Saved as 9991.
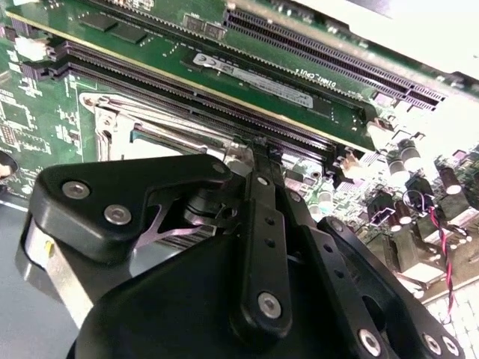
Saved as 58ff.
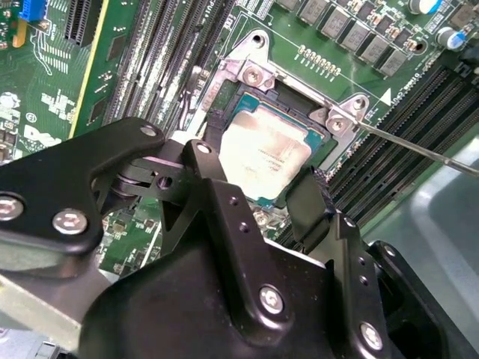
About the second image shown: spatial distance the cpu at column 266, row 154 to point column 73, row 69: 9.8 cm
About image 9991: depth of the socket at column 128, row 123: 15.1 cm
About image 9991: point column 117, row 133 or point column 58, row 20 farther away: point column 117, row 133
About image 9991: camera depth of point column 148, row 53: 10.4 cm
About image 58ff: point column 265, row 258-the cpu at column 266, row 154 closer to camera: point column 265, row 258
